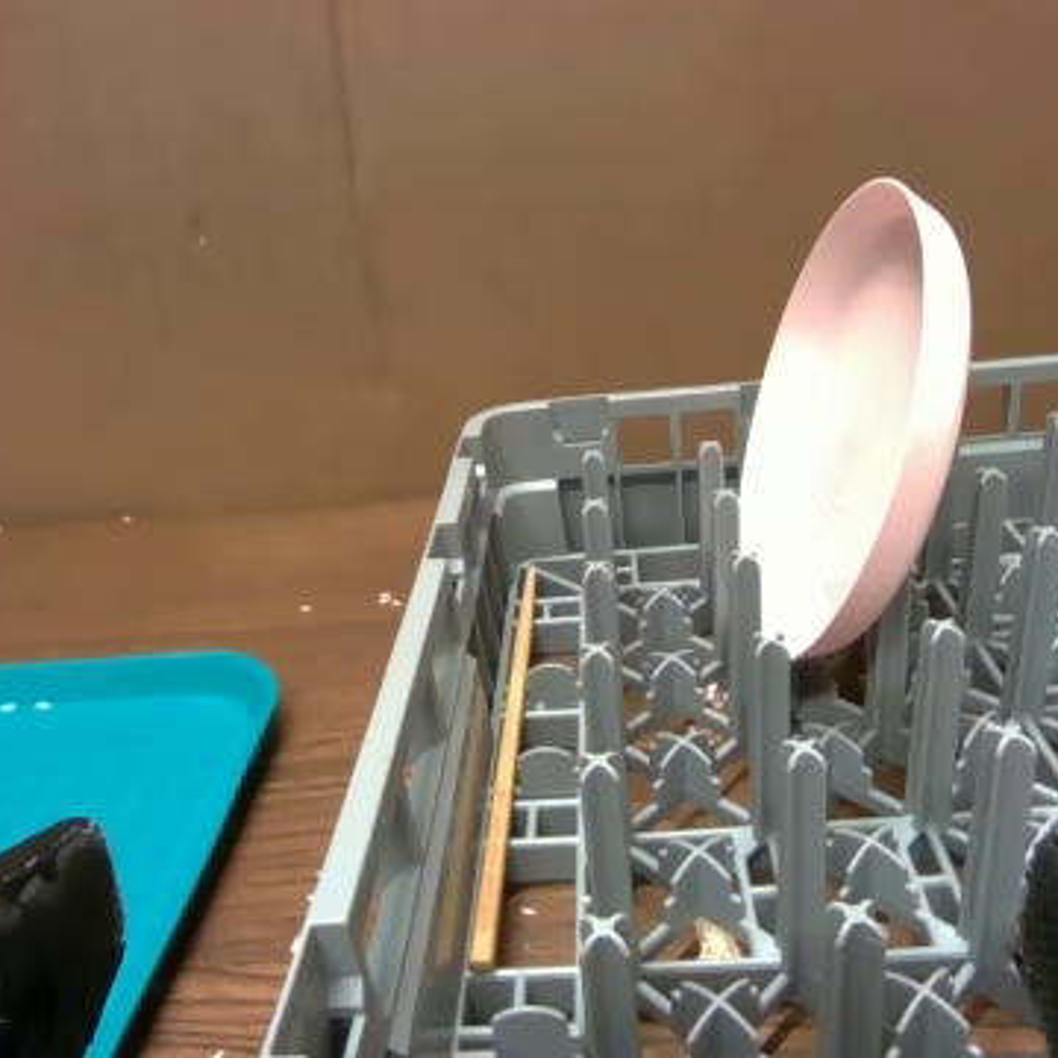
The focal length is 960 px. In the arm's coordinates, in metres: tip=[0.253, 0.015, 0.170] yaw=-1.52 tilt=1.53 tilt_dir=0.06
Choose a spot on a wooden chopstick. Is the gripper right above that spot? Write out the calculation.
Wooden chopstick: pixel (504, 771)
Spot straight below the gripper: below the picture
Error right in the picture ≈ -0.042 m
Error up in the picture ≈ 0.203 m
Picture right, in the arm's axes = (cos(yaw), sin(yaw)) = (cos(-1.52), sin(-1.52)) = (0.051, -0.999)
Picture up, in the arm's axes = (-sin(yaw), cos(yaw)) = (0.999, 0.051)
Move = error right * picture right + error up * picture up = -0.042 * (0.051, -0.999) + 0.203 * (0.999, 0.051) = (0.201, 0.052) m
Goal = tip + move = (0.253, 0.015) + (0.201, 0.052) = (0.454, 0.067) m
Length of the move = sqrt(0.201^2 + 0.052^2) = 0.208 m
Lined up (within 0.02 m)? 0.208 >= 0.02, so no
